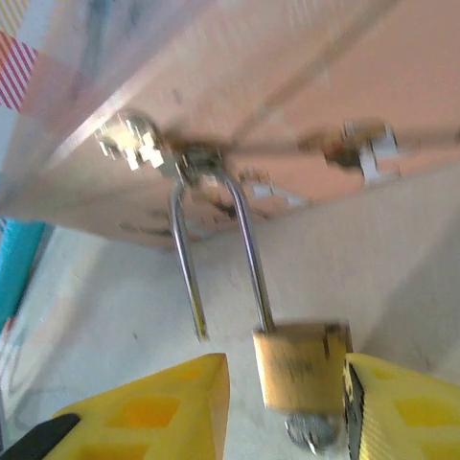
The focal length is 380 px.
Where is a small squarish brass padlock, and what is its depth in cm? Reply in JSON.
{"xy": [301, 355], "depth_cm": 11.2}
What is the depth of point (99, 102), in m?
0.096
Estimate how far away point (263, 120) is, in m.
0.097
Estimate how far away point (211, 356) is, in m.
0.087
